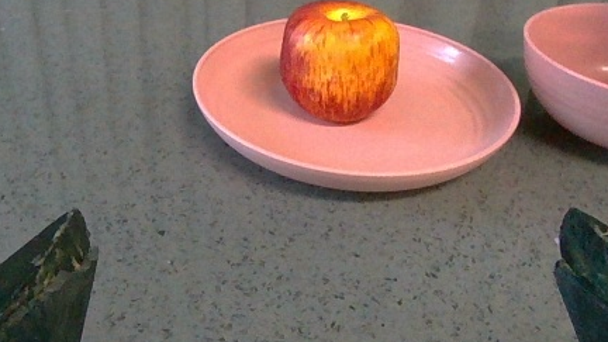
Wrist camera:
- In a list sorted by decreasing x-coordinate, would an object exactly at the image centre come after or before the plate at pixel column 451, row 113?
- after
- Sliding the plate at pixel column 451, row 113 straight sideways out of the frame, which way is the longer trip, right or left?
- left
